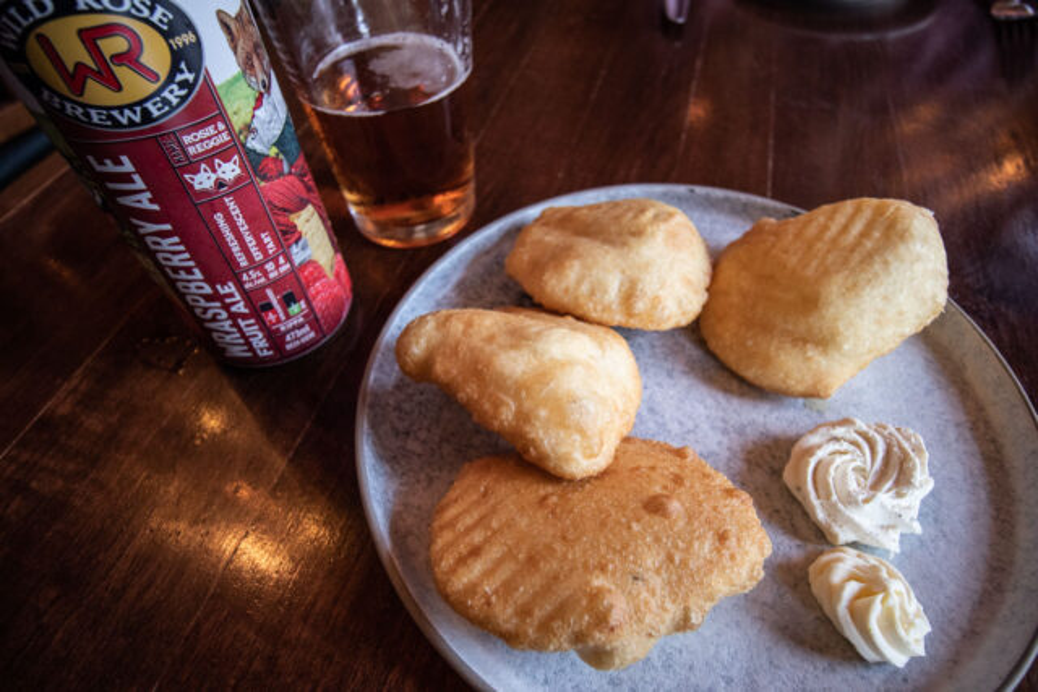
I'm about to grab the piped cream swirl seen at (860, 482). How wide is it? -> 4.7 centimeters
Which has the larger depth value, the piped cream swirl seen at (860, 482) or the amber beer? -> the amber beer
Compute the real length of the amber beer. -> 8.9 centimeters
Estimate the actual length of the golden fried bread seen at (596, 551). -> 10.1 centimeters
